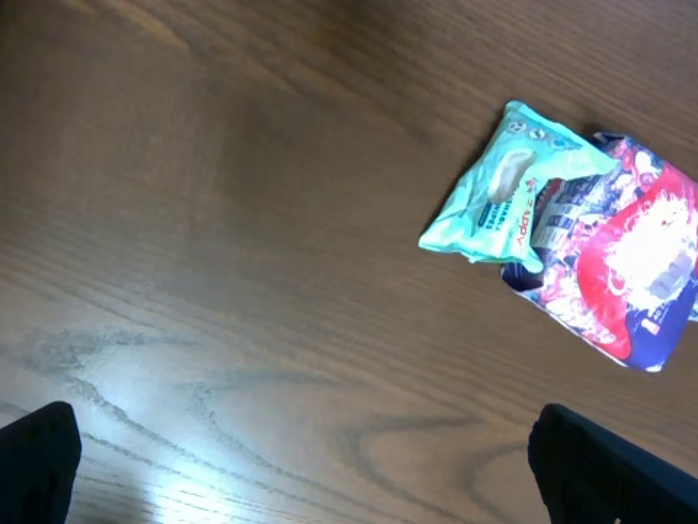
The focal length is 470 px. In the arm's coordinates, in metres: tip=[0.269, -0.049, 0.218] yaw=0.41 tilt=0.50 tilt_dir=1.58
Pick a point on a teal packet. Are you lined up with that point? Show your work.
Teal packet: pixel (480, 227)
Spot straight below the gripper: (231, 312)
Gap right in the image ≈ 0.163 m
Gap up in the image ≈ 0.058 m
Image right, in the arm's axes = (cos(yaw), sin(yaw)) = (cos(0.41), sin(0.41)) = (0.917, 0.399)
Image up, in the arm's axes = (-sin(yaw), cos(yaw)) = (-0.399, 0.917)
Move = gap right × image right + gap up × image up = 0.163 × (0.917, 0.399) + 0.058 × (-0.399, 0.917) = (0.126, 0.118) m
Goal = tip + move = (0.269, -0.049) + (0.126, 0.118) = (0.395, 0.069) m
Distance to move = √(0.126² + 0.118²) = 0.173 m
Lined up (within 0.02 m)? 0.173 ≥ 0.02, so no
